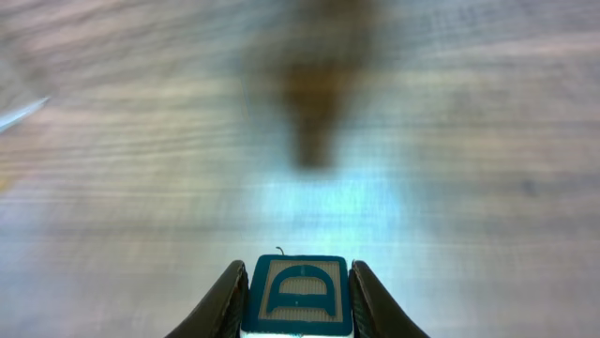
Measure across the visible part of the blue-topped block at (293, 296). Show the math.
Real span ≈ 2.8 cm
Edge pixels: (249, 296), (349, 296)
Span in the image = 349 - 249 = 100 px
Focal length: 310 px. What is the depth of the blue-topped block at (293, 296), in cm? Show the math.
Depth = focal length · real span / span in the image = 310 · 2.8 / 100 = 8.7 cm
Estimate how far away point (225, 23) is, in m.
0.107
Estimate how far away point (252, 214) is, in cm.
15.4
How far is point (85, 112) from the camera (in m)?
0.132
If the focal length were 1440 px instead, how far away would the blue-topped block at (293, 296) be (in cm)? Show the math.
Depth = focal length · real span / span in the image = 1440 · 2.8 / 100 = 40.3 cm
